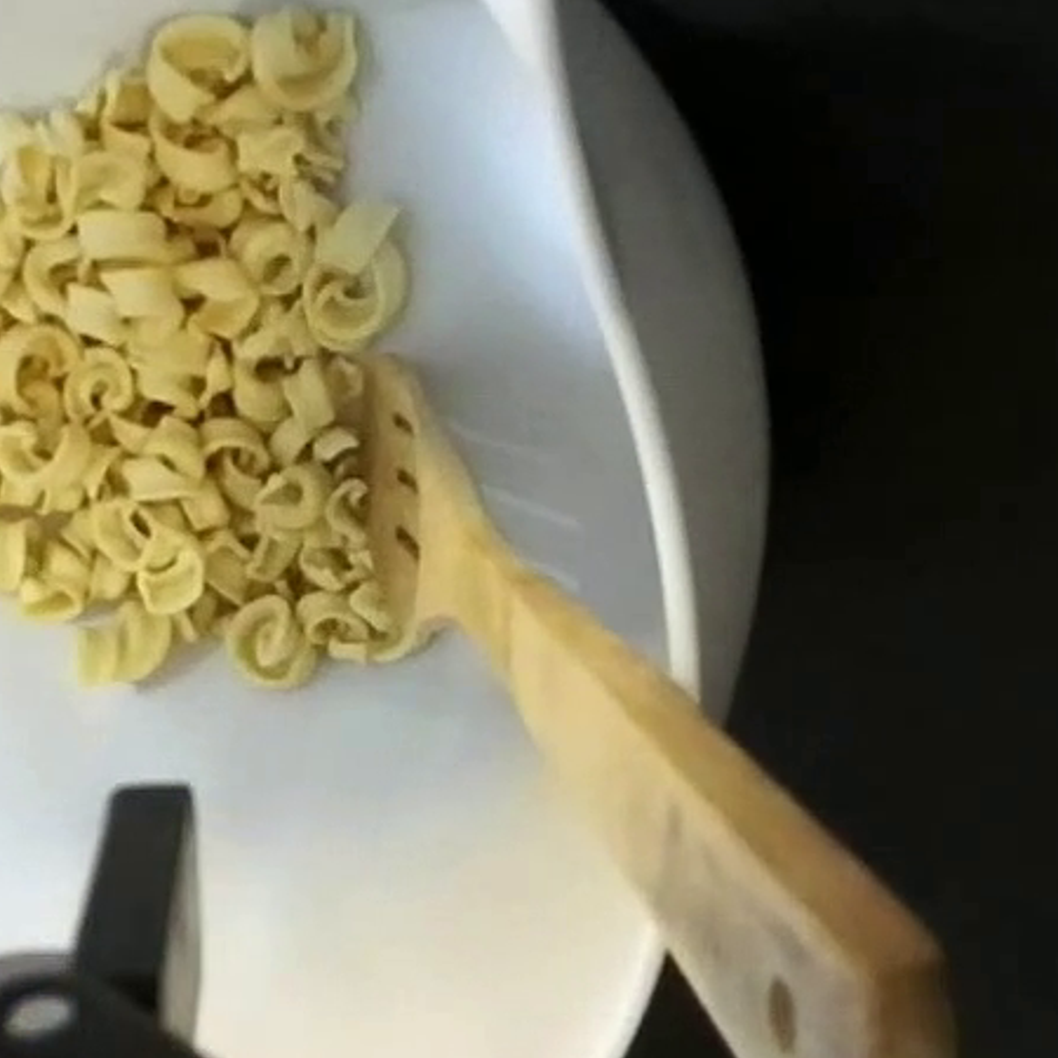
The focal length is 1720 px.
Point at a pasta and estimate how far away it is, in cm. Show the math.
Pixel: (158, 288)
Edges: (151, 34), (151, 675)
Size in the image = 675 - 34 = 641 px
Actual size: about 15.1 cm
Depth = focal length * actual size / size in the image = 1720 * 15.1 / 641 = 40.5 cm
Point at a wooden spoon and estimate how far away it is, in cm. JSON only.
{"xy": [817, 969], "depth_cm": 14.6}
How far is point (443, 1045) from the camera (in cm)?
35.3
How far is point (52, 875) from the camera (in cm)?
42.8
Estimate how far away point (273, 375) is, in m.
0.417
